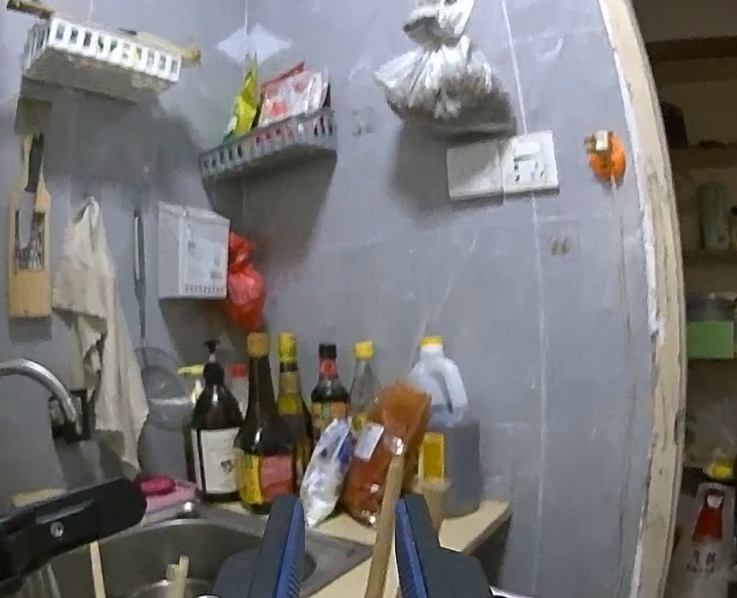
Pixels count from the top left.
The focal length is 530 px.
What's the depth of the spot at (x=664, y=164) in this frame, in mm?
Roughly 653 millimeters from the viewpoint.
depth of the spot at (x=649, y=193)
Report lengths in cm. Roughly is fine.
66 centimeters or so.
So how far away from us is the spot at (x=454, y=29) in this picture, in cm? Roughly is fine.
Close to 73 centimeters.
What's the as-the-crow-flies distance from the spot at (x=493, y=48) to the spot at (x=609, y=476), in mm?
Around 675 millimeters.
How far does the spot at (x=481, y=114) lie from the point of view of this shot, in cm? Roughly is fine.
Close to 74 centimeters.
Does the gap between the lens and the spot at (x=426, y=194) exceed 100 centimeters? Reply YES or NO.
NO
